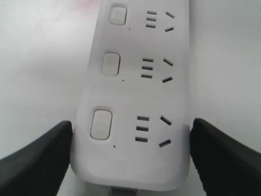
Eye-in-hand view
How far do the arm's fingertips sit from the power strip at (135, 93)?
approximately 2.9 cm
